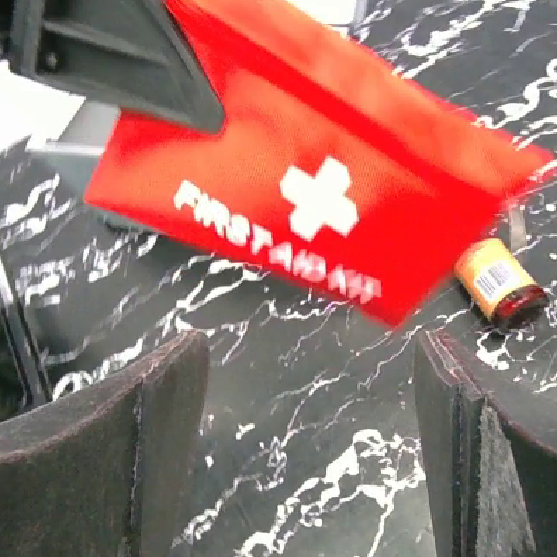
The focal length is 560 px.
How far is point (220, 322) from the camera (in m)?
0.483
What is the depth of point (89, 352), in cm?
49.9
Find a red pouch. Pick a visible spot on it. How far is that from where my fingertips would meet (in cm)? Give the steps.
Where the fingertips would meet: pixel (309, 339), depth ~ 14.9 cm
Red pouch: pixel (343, 180), depth ~ 25.6 cm
Ahead = object depth - fingertip depth = 25.6 - 14.9 = 10.7 cm
Right of the fingertips ~ 1.0 cm
Down from the fingertips ~ -6.1 cm
Total distance = sqrt(ahead**2 + right**2 + down**2) = sqrt(10.7**2 + 1.0**2 + (-6.1)**2) = 12.4 cm
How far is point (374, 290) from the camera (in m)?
0.290
